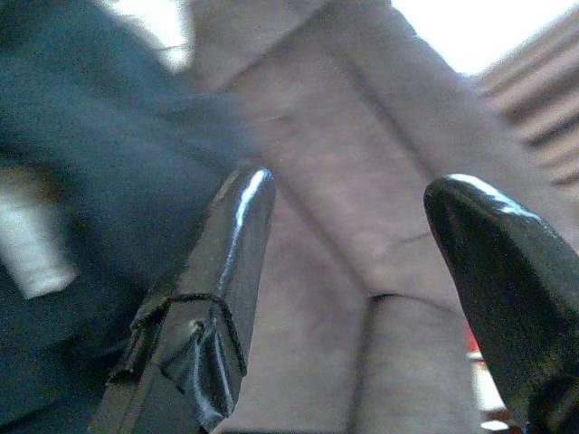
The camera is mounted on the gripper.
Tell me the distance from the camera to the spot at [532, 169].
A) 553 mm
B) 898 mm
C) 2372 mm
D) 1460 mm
B) 898 mm
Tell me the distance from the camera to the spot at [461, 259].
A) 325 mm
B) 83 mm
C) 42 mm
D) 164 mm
B) 83 mm
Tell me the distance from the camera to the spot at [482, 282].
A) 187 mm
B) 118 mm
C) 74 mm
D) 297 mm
C) 74 mm
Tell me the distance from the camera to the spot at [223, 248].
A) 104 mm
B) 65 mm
B) 65 mm
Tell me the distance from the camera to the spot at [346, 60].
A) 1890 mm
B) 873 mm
B) 873 mm
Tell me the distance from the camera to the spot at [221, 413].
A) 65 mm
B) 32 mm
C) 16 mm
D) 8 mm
A) 65 mm
